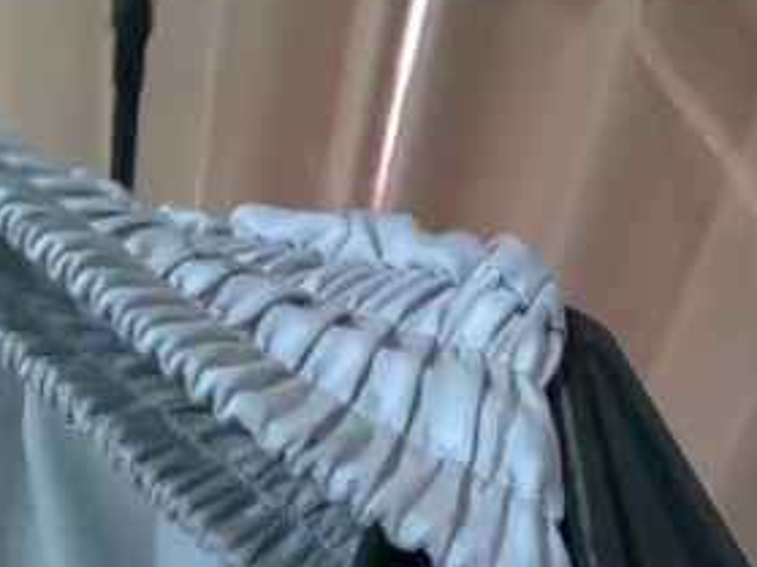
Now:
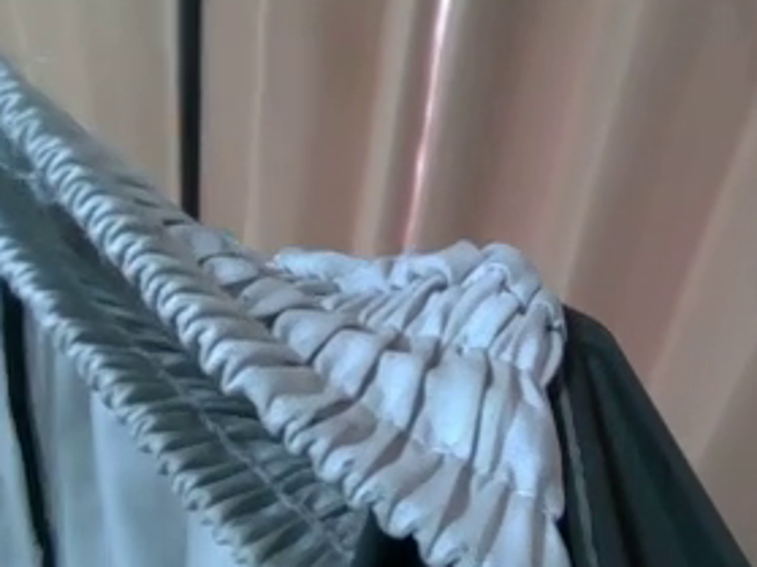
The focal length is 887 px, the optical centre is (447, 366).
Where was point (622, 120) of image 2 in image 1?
[561, 284]
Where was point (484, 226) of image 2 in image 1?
hidden
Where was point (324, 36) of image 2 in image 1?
[261, 185]
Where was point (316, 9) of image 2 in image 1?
[254, 158]
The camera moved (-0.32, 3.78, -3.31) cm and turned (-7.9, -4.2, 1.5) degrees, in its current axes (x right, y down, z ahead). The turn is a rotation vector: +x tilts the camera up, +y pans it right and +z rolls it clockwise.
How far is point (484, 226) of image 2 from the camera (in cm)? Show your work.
Same point in image 1: hidden, so can't triangulate
Depth by eye ~ 91.2 cm
